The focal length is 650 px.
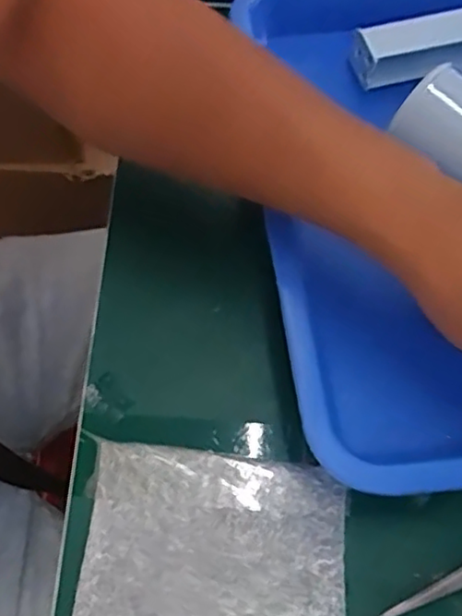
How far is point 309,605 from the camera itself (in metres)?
0.291

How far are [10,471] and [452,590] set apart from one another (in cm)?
29.8

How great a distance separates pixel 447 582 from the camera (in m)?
0.301

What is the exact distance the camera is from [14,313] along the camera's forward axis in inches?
19.66

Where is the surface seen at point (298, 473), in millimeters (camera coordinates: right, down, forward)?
(32, 83, 324)

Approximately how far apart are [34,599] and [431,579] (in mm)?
276

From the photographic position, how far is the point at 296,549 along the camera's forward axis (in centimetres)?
30.2

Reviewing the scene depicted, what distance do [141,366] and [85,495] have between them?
0.075 meters

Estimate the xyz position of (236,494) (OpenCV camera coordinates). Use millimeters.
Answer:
(2, 92, 315)

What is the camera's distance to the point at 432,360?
1.150 ft

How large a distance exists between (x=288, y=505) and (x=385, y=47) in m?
0.276

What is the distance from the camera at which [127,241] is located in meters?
0.376

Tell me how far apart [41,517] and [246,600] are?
257mm

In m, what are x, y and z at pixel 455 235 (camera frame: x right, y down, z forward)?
(0.090, -0.028, 0.279)

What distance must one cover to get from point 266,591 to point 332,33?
343mm

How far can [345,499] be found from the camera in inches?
12.52

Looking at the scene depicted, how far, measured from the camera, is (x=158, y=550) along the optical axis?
0.298 meters

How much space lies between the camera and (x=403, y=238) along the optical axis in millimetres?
288
